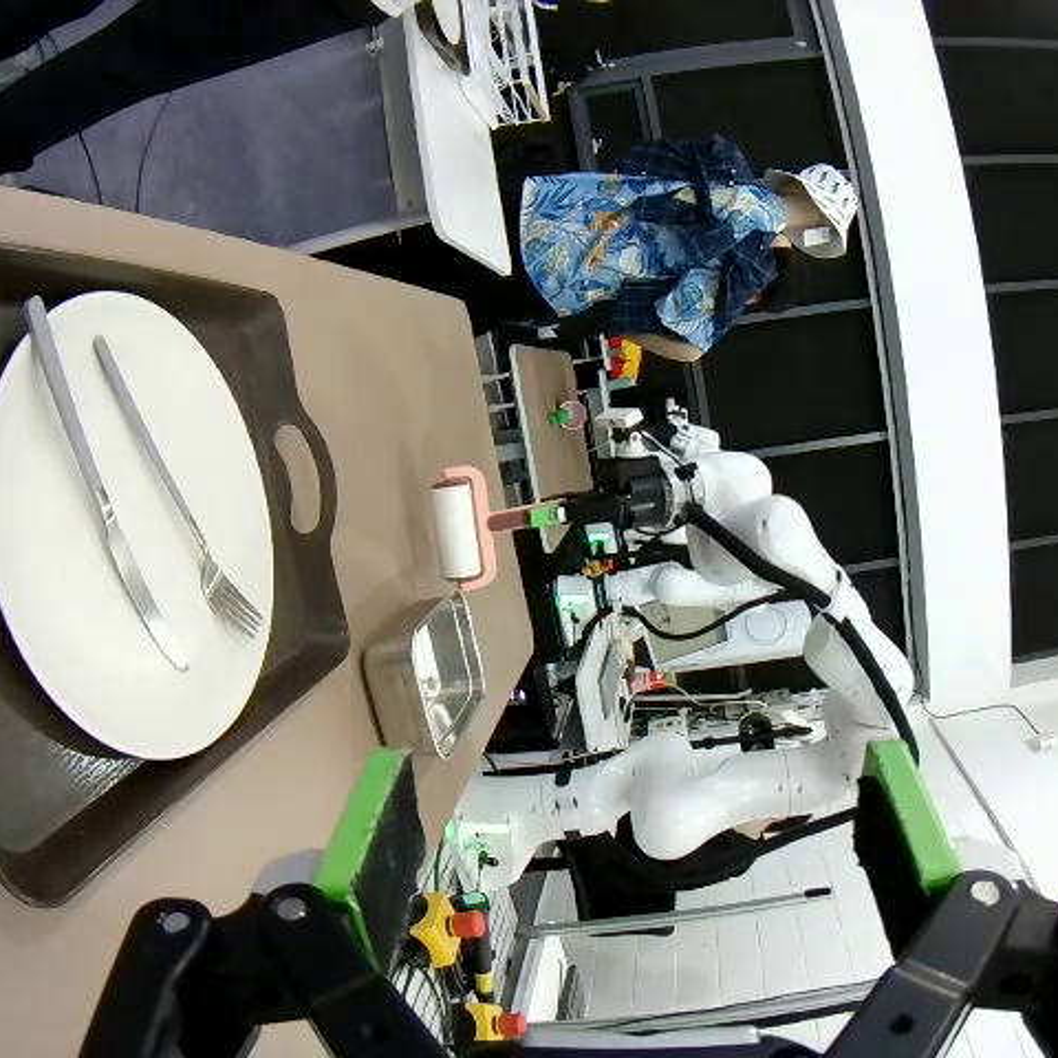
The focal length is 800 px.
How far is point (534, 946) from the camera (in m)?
1.379
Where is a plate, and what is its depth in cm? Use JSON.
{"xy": [80, 633], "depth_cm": 32.0}
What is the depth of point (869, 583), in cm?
511.5
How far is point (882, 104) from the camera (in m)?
4.053
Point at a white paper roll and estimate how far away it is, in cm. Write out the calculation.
Position in the image: (457, 523)
Edges: (451, 486), (462, 578)
Size in the image = sqrt((462 - 451)**2 + (578 - 486)**2) = 93 px
Real size ~ 9.7 cm
Depth = focal length * real size / size in the image = 800 * 9.7 / 93 = 83.4 cm
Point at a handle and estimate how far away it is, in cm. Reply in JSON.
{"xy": [98, 342], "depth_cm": 35.5}
